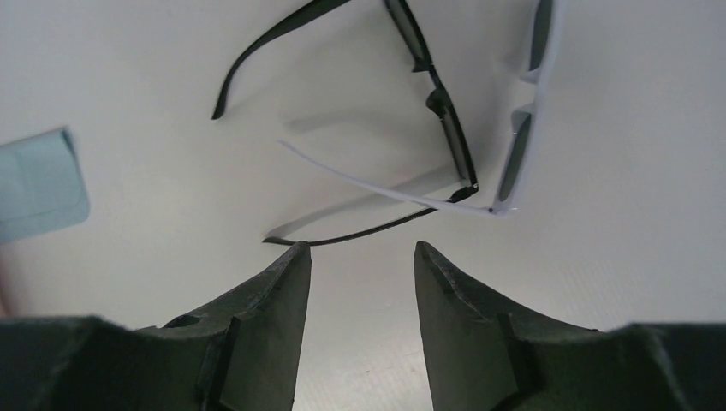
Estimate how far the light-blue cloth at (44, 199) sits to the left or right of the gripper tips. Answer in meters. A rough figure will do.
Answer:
left by 0.26
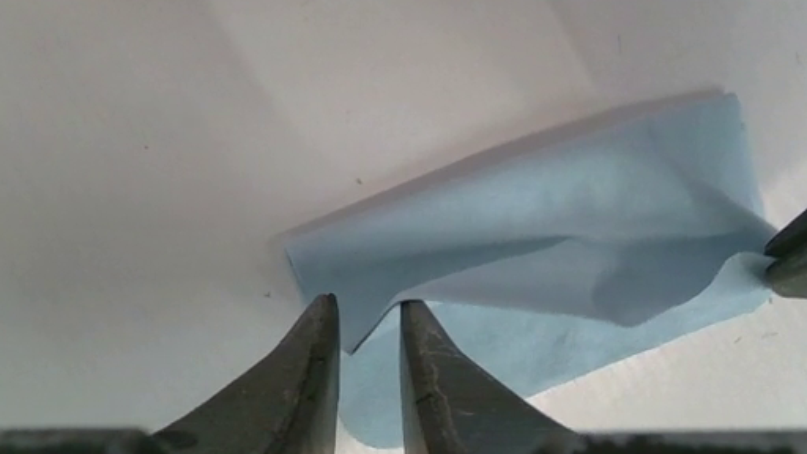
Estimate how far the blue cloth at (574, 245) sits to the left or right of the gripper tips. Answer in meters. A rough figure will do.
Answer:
right by 0.06
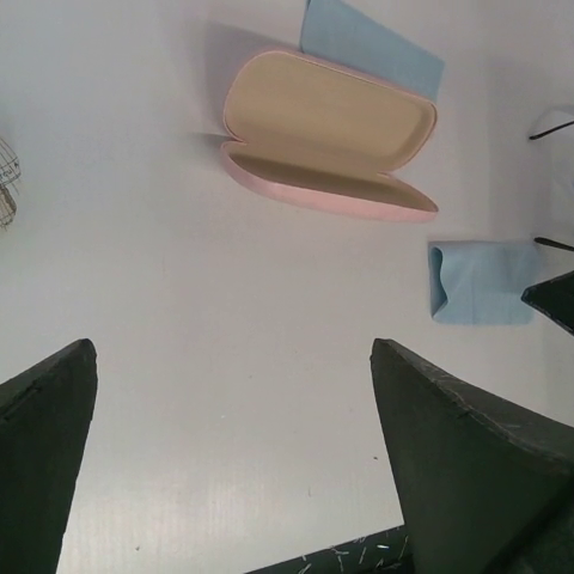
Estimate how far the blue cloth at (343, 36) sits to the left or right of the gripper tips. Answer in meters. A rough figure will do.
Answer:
right by 0.08
